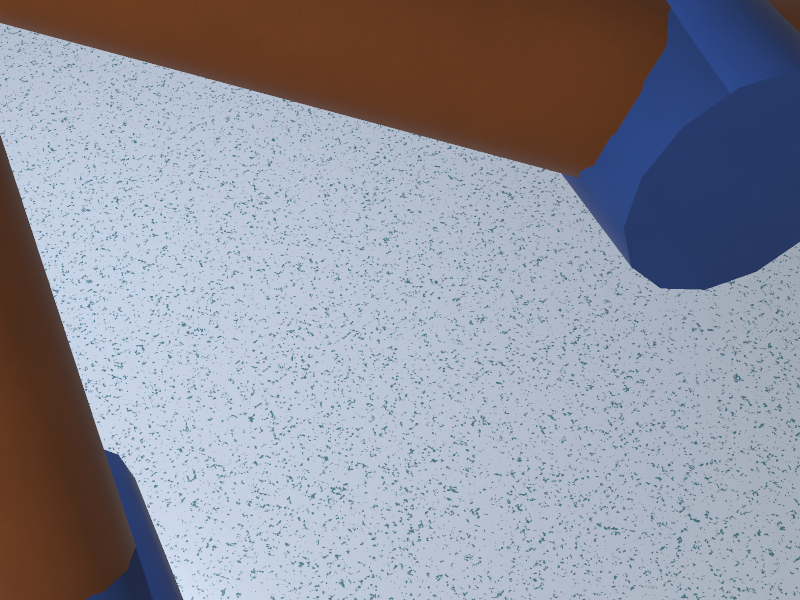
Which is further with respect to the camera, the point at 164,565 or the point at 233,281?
the point at 233,281

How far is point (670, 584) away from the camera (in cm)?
97.9

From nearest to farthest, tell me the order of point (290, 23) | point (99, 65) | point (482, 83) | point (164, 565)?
point (290, 23)
point (482, 83)
point (164, 565)
point (99, 65)

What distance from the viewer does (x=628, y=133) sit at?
57.9 cm

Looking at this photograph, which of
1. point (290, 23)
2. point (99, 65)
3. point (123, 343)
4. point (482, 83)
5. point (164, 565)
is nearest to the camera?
point (290, 23)

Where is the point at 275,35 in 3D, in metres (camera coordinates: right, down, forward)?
(-0.040, -0.084, 0.513)

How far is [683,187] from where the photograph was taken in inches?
23.01

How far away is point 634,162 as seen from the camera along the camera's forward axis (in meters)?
0.575

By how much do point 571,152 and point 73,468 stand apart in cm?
24.5

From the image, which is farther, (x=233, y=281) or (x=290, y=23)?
(x=233, y=281)

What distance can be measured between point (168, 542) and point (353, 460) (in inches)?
5.15

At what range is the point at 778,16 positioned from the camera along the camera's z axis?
1.969 ft

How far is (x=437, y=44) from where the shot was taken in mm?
537

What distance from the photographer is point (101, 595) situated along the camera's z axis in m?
0.719

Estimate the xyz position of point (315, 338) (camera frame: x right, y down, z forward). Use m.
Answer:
(-0.059, 0.027, 1.121)

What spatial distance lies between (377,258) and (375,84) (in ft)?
2.083

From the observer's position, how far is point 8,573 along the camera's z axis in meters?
0.682

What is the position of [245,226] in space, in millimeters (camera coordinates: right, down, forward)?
(-115, -55, 1199)

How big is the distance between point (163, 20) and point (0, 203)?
0.105 m

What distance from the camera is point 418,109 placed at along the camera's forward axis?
0.555 metres

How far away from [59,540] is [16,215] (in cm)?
16.6

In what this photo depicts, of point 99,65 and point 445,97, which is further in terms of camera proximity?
point 99,65

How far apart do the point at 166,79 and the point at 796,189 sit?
31.36 inches
